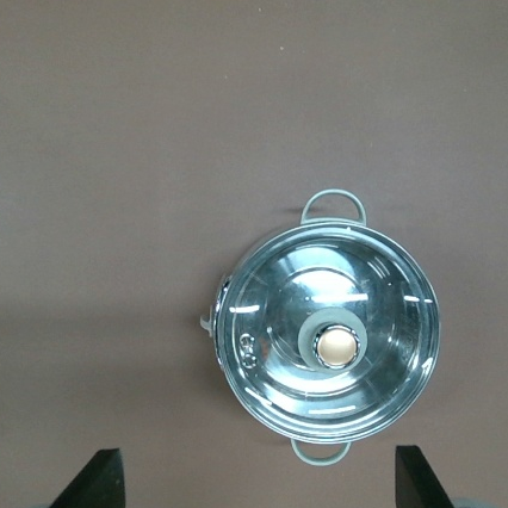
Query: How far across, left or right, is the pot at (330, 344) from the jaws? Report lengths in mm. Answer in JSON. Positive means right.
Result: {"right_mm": 52}
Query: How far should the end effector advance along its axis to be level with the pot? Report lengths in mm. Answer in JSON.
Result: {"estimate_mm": 279}
